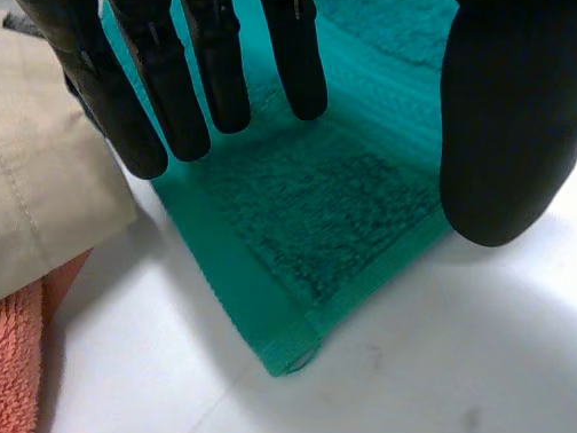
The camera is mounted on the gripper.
> What's the depth of the spot at pixel <63, 309> in this frame?
17.7 centimetres
> What's the depth of the spot at pixel <25, 54> in this frame?
19.4 centimetres
> What's the depth of the spot at pixel <2, 325> in this frame?
15.0 centimetres
> What's the depth of the spot at pixel <54, 321> in this frame?
17.5 centimetres
> What's the depth of the spot at pixel <24, 47> in this frame?
19.8 centimetres
> What's the depth of the spot at pixel <57, 87> in this frame?
17.8 centimetres
> How much distance separates the camera from the spot at pixel <52, 92>?
17.5 centimetres
> Please determine how far apart the spot at pixel <24, 47> and the spot at pixel <52, 92> are.
4.3 centimetres
